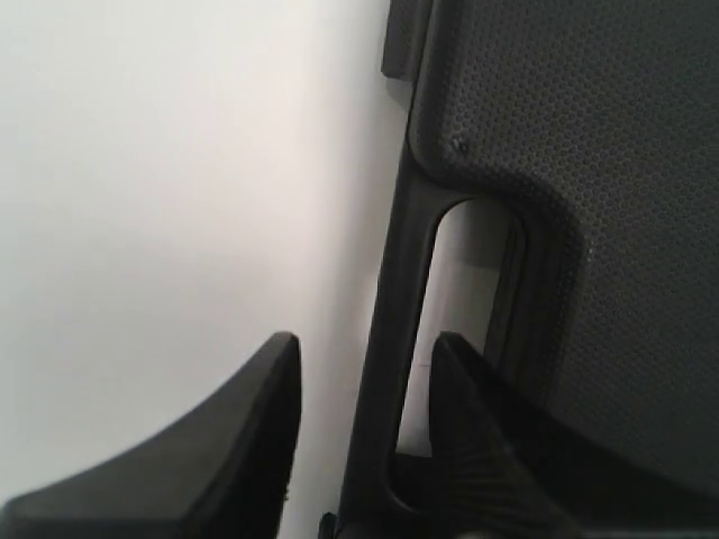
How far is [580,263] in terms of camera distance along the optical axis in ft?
0.426

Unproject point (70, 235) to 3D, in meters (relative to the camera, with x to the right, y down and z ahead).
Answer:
(-0.102, -0.004, 0.197)

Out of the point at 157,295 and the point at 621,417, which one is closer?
the point at 621,417

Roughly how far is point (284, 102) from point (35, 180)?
92 mm

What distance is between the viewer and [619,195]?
0.414 feet

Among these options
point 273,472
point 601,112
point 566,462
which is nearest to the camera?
point 566,462

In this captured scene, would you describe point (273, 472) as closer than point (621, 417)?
Yes

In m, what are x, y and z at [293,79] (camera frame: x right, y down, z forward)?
(-0.022, -0.056, 0.184)

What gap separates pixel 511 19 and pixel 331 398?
0.138m

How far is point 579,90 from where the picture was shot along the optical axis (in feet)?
0.405

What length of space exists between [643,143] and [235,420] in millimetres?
104

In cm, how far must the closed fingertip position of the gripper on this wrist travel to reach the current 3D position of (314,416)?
8.9

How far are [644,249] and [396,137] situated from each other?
0.086 meters

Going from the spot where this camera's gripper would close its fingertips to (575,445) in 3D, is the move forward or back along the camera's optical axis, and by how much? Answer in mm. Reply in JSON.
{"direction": "back", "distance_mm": 46}

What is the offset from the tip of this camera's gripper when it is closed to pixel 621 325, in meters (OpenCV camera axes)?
(0.060, -0.015, 0.011)

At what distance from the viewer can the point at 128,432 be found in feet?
0.681

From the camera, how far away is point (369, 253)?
7.54 inches

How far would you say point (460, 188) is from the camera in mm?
132

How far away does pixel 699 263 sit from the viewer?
0.128 meters

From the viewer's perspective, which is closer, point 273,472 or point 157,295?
point 273,472

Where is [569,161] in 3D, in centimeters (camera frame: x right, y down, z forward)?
(4.8, -2.0, 12.6)

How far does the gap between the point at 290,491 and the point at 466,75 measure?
16.2 centimetres

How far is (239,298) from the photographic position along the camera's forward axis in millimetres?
197

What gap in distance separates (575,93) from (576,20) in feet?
0.050

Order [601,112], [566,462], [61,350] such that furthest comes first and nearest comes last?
[61,350] → [601,112] → [566,462]

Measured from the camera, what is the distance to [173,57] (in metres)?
0.186

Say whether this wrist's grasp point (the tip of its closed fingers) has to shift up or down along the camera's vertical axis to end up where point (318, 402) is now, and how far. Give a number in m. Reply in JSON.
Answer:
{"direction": "down", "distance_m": 0.023}
